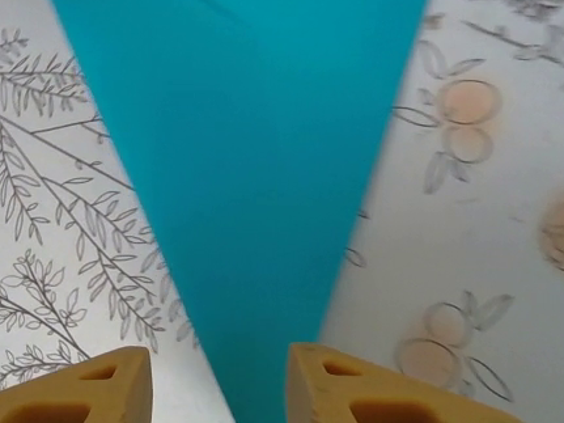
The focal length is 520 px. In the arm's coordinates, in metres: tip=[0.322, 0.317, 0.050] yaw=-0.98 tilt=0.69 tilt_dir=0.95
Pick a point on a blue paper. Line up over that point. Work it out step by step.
Blue paper: pixel (238, 7)
Going straight down, the gripper lands at: (256, 347)
Error right in the picture ≈ 0.001 m
Error up in the picture ≈ 0.080 m
Picture right, in the arm's axes = (cos(yaw), sin(yaw)) = (cos(-0.98), sin(-0.98)) = (0.557, -0.830)
Picture up, in the arm's axes = (-sin(yaw), cos(yaw)) = (0.830, 0.557)
Move = error right · picture right + error up · picture up = 0.001 · (0.557, -0.830) + 0.080 · (0.830, 0.557) = (0.067, 0.044) m
Goal = tip + move = (0.322, 0.317) + (0.067, 0.044) = (0.389, 0.361) m
Length of the move = √(0.067² + 0.044²) = 0.080 m
Lined up before moving (within 0.02 m)? 0.080 ≥ 0.02, so no
